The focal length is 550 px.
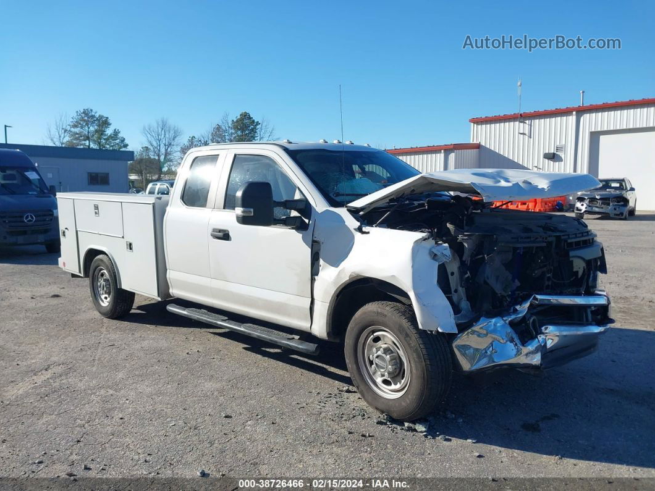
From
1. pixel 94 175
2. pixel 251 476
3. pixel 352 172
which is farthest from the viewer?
pixel 94 175

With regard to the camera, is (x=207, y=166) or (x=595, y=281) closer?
(x=595, y=281)

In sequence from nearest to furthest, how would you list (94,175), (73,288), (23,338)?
(23,338), (73,288), (94,175)

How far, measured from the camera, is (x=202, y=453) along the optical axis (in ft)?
12.2

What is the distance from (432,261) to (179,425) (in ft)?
7.40

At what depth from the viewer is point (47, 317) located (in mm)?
7367

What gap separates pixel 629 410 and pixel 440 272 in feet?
6.51

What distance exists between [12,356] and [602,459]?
561 centimetres

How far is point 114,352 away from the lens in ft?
19.3

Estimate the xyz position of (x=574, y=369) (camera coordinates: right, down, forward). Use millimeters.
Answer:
(2374, 1185, 5234)

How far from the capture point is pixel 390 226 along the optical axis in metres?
4.46

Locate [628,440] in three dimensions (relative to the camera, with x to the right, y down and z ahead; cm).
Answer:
(213, 137, 385)

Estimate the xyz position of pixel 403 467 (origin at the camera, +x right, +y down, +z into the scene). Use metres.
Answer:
(0.49, 1.42, 3.50)

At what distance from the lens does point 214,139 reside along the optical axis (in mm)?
23266

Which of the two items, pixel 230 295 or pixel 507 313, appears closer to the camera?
pixel 507 313

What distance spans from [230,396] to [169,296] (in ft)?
6.86

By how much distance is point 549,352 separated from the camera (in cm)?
385

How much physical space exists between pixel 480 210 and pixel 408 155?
98.8ft

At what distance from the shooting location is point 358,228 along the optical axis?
425 cm

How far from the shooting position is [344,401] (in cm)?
451

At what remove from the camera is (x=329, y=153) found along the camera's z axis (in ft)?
17.6

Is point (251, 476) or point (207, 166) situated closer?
point (251, 476)

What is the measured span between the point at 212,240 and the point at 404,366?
2427 millimetres
